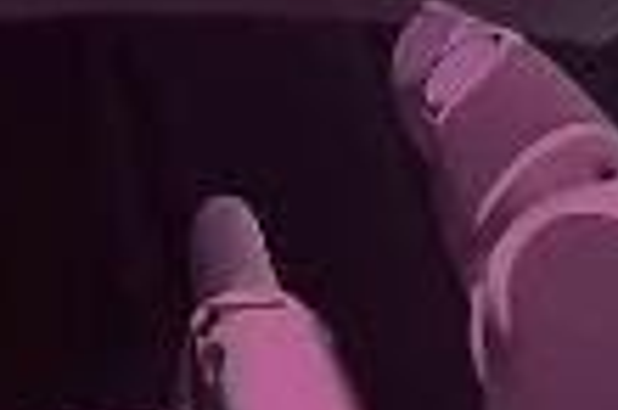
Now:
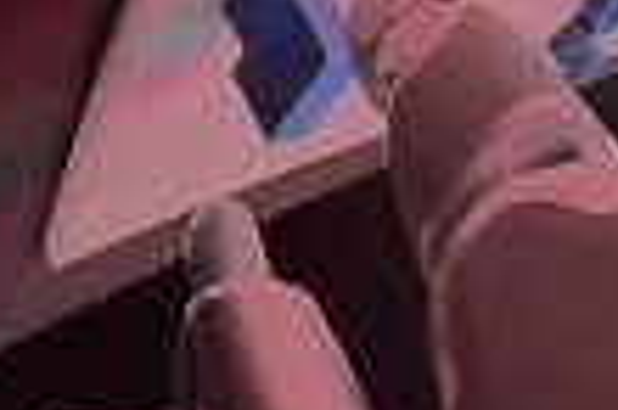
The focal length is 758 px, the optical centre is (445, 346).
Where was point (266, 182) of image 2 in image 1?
out of view
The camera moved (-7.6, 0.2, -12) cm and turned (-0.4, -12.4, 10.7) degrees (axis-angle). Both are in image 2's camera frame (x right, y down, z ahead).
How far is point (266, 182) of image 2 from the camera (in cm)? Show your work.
Match in image 1: out of view, so can't triangulate
Depth by eye ≈ 25.8 cm
